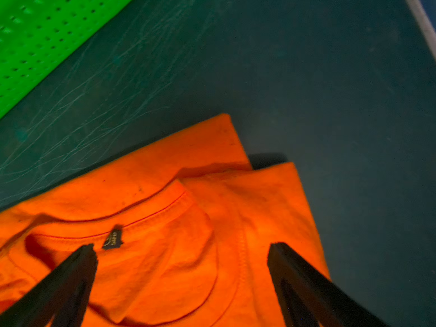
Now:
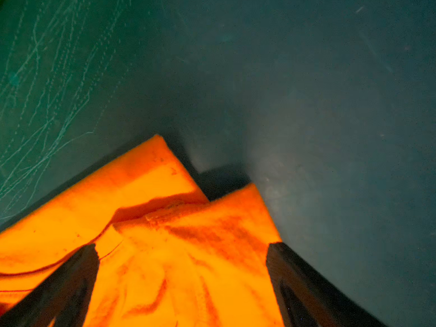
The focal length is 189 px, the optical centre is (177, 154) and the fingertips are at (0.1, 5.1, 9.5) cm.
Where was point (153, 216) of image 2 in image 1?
[213, 175]
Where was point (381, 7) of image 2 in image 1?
[386, 50]
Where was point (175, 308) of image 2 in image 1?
[218, 261]
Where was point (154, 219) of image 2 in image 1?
[214, 176]
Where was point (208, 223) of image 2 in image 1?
[257, 185]
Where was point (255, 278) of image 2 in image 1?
[290, 238]
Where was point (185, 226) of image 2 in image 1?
[239, 185]
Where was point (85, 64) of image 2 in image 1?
[174, 56]
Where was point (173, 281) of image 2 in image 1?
[220, 235]
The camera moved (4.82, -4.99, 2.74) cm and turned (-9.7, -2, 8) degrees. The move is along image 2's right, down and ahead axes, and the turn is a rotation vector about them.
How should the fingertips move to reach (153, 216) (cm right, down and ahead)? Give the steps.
In image 1: (213, 175)
Lens distortion: small
With the camera's turn undone = (213, 175) rotated by (9.7, 2, -8) degrees = (220, 137)
Disparity in y = 137 - 216 = -79 px
Pixels from centre = 137 - 154 = -17 px
Depth = (focal length × move down - pixels from centre × move ahead) / disparity = (189 × (-4.99) - (-17) × 2.74) / (-79) = (-943.11 - (-46.58)) / (-79) = -896.53 / (-79) = 11.3 cm
Right of the camera ≈ -1.5 cm
Down from the camera ≈ 3.5 cm
Offset = (right, down, depth) - fingertips = (-1.5, 3.5, 11.3) - (0.1, 5.1, 9.5) = (-1.6, -1.6, 1.8) cm
Would the fingertips close on that exact spot? no
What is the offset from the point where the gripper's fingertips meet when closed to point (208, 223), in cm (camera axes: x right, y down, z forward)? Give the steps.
In image 1: (257, 185)
Lens distortion: small
With the camera's turn undone = (257, 185) rotated by (9.7, 2, -8) degrees = (266, 141)
Disparity in y = 141 - 223 = -82 px
Pixels from centre = 141 - 154 = -13 px
Depth = (focal length × move down - pixels from centre × move ahead) / disparity = (189 × (-4.99) - (-13) × 2.74) / (-82) = (-943.11 - (-35.62)) / (-82) = -907.49 / (-82) = 11.1 cm
Right of the camera ≈ 1.8 cm
Down from the camera ≈ 3.7 cm
Offset = (right, down, depth) - fingertips = (1.8, 3.7, 11.1) - (0.1, 5.1, 9.5) = (1.7, -1.4, 1.6) cm
Would the fingertips close on that exact spot? no
